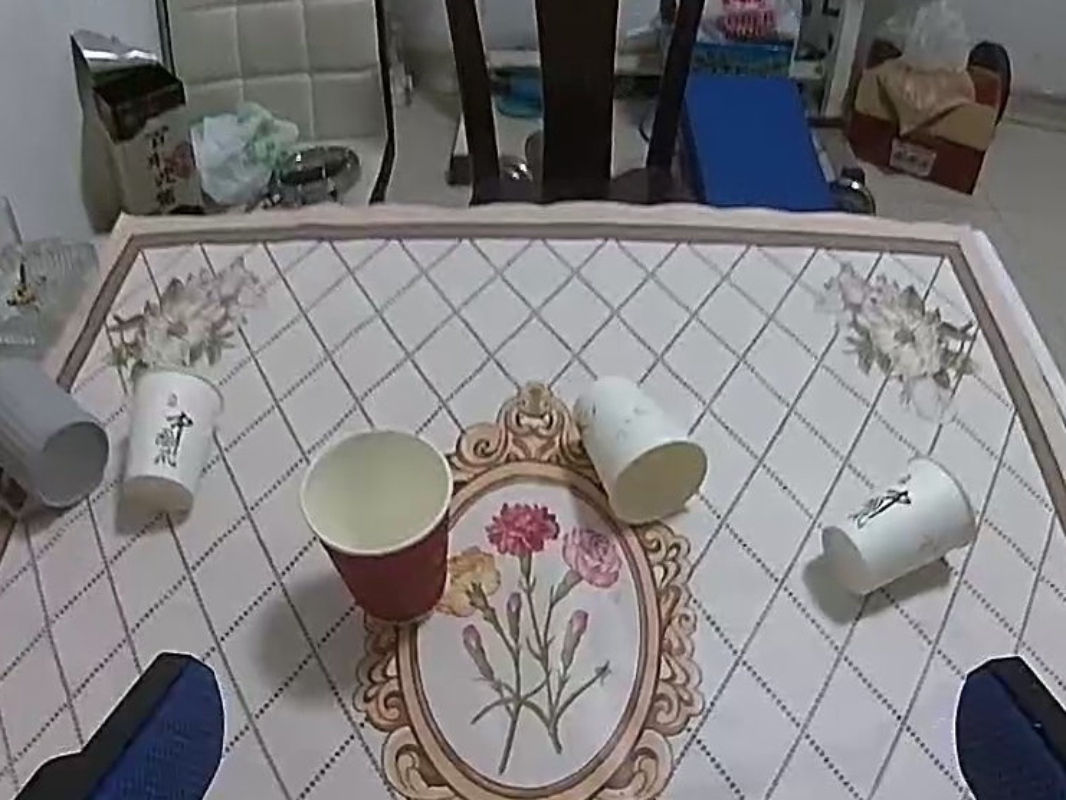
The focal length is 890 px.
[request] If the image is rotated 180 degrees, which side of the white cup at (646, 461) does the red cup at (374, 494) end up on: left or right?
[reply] right
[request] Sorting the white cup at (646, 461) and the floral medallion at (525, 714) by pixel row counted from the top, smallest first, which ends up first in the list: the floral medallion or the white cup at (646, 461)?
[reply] the white cup
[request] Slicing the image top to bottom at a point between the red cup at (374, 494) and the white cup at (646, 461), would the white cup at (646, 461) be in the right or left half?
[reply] right
